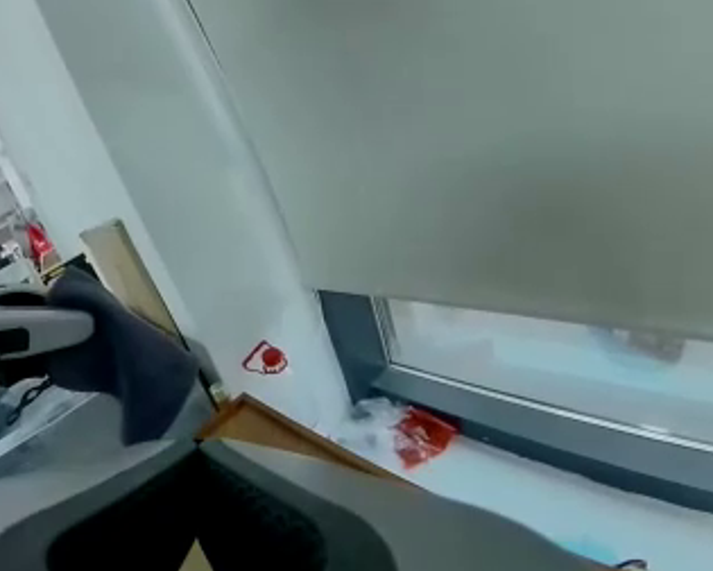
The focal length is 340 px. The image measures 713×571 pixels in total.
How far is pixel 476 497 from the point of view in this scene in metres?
0.581

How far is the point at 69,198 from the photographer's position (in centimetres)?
67.2

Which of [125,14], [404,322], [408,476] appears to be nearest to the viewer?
[125,14]

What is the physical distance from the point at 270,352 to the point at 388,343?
37.1 centimetres

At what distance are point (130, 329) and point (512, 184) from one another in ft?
1.218

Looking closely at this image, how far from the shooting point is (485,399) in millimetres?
710

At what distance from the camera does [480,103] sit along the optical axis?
0.320m

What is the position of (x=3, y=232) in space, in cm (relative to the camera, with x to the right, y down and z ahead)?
(-476.5, -77.5, 299.1)

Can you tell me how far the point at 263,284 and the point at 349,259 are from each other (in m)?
0.163

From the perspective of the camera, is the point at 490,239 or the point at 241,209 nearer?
the point at 490,239

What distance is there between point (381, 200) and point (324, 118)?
4.92 inches

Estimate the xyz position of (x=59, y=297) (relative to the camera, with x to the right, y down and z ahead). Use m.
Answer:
(-0.219, 0.011, 0.192)

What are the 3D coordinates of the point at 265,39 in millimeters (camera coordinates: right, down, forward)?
(-94, -327, 389)

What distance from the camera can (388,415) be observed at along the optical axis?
29.58 inches

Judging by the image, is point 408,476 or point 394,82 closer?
point 394,82

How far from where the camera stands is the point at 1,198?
3.363 meters

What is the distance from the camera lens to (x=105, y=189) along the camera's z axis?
1.417ft

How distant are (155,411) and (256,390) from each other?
345 millimetres

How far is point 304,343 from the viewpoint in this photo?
676 mm

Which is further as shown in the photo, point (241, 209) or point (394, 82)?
point (241, 209)

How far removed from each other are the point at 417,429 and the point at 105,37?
89.1cm

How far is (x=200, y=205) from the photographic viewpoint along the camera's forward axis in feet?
1.559

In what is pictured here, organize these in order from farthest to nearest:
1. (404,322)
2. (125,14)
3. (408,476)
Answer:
(404,322)
(408,476)
(125,14)
